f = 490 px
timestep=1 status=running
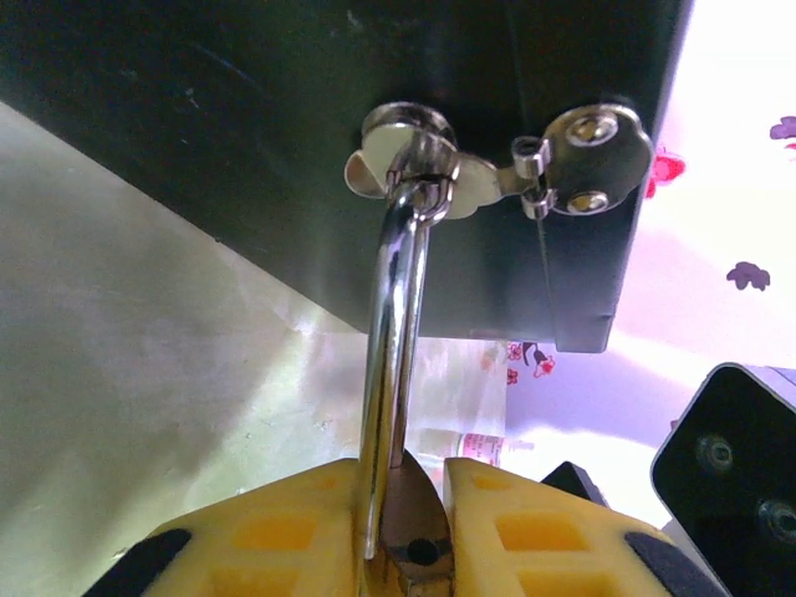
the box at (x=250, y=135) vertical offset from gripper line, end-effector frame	Up 58 mm
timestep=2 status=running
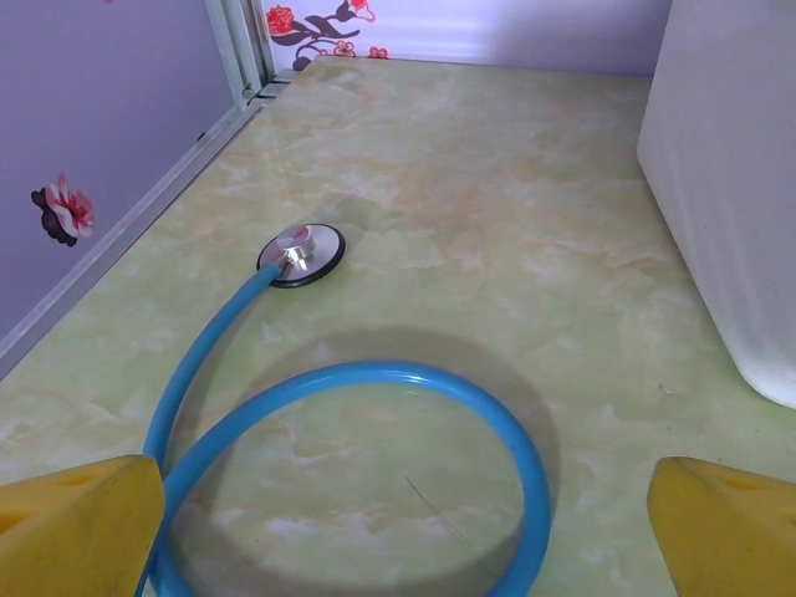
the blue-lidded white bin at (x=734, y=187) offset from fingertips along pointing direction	120 mm
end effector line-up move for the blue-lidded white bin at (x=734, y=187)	Right 128 mm and up 18 mm
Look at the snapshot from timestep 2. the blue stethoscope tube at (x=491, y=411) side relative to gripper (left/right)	Right
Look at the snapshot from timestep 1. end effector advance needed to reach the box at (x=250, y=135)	8 mm
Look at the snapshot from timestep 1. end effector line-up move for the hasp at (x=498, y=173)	Right 14 mm and up 53 mm
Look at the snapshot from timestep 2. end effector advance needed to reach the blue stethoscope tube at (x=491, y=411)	70 mm
